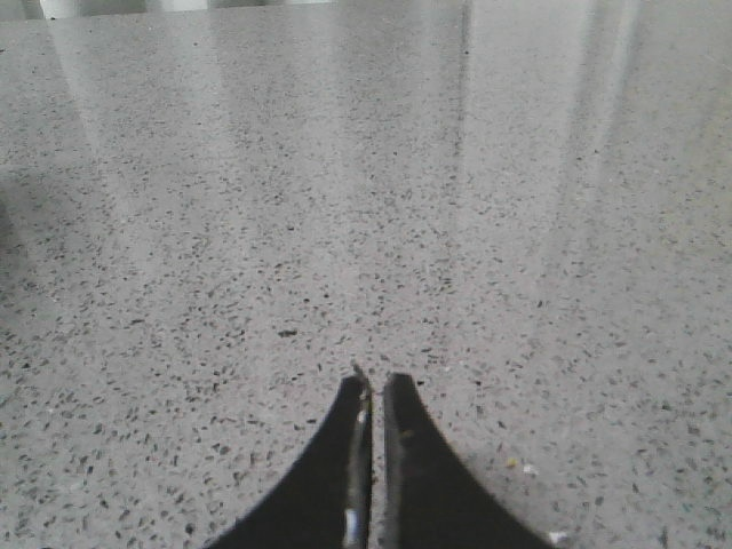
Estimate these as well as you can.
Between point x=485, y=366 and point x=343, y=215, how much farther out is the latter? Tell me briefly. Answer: Something like 3.0 inches.
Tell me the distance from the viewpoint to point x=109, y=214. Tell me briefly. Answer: Estimated at 10.3 inches.
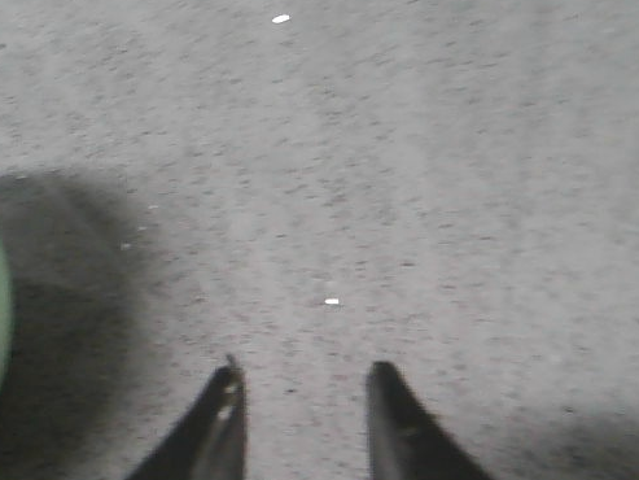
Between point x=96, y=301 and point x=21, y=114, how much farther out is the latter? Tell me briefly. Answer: Something like 3.1 inches.
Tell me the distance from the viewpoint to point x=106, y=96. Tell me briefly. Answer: Estimated at 14.5 inches.
